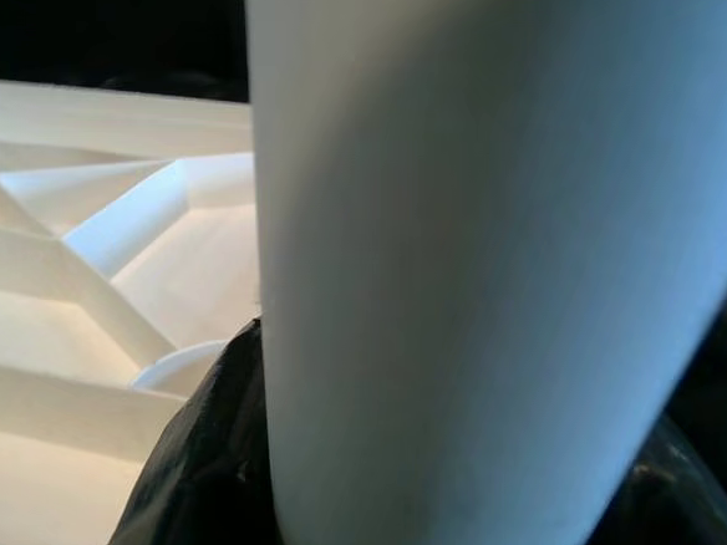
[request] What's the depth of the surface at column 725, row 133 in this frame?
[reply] approx. 0.043 m
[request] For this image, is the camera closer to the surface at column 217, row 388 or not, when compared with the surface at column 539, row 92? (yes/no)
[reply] no
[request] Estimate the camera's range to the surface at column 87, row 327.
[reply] approx. 0.155 m
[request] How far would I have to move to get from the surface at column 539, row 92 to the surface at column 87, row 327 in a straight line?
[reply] approx. 0.156 m
